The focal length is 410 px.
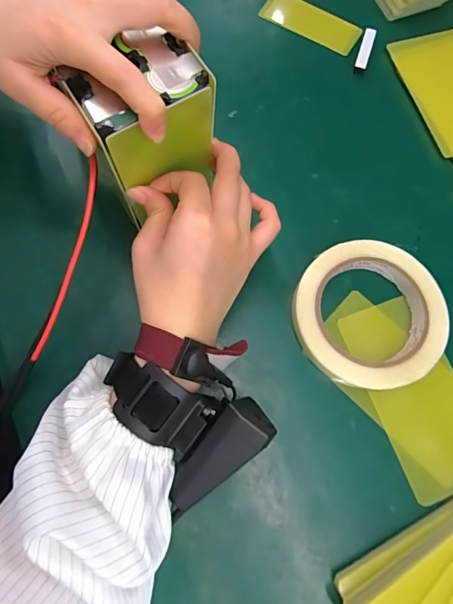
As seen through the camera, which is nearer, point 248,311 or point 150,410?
point 150,410

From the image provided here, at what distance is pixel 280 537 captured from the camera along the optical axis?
0.310 m

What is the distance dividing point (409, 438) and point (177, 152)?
26.6 centimetres

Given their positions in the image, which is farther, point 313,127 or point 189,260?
point 313,127

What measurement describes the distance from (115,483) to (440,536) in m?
0.216

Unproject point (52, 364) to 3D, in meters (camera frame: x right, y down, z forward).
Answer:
(-0.132, 0.044, 0.320)

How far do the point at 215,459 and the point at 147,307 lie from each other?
0.317 ft

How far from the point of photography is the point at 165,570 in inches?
11.86

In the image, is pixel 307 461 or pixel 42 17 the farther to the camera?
pixel 307 461

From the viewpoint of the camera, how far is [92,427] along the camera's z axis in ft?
0.797

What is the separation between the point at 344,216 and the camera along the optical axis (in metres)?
0.357

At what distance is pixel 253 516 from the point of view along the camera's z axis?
31.0 cm

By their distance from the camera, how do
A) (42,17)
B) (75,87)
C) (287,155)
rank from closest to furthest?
(42,17) < (75,87) < (287,155)

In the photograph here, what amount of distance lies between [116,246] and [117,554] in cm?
20.8

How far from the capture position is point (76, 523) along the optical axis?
22.0 centimetres

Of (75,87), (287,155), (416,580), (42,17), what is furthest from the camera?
(287,155)

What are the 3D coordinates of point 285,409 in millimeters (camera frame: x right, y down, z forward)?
(43, 76, 322)

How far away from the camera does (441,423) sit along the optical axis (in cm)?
32.7

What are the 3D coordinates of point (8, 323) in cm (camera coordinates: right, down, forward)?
(-17.0, 1.4, 32.4)

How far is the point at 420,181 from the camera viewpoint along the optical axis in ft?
1.209

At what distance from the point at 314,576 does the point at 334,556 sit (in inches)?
0.70

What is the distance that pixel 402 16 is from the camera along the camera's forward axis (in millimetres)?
397

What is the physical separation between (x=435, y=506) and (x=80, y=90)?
0.356 meters
